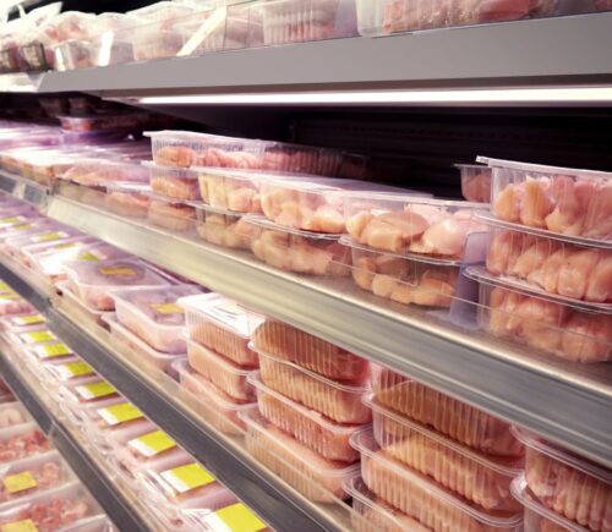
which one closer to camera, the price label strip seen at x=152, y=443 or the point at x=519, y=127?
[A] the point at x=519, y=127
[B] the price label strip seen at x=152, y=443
A

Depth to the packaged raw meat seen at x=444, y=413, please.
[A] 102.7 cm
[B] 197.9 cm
A

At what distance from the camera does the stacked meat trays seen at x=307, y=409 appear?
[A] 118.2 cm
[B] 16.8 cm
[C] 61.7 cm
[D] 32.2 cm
A

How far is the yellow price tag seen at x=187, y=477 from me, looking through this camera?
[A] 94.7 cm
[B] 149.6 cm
B

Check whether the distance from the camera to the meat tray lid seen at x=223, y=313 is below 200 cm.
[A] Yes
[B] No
A

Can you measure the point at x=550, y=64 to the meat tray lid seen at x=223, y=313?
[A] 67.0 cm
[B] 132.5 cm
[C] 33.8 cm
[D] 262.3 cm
A

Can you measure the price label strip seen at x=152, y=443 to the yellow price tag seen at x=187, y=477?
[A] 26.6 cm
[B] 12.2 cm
B

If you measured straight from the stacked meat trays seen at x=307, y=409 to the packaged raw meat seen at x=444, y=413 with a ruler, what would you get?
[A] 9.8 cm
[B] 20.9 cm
B

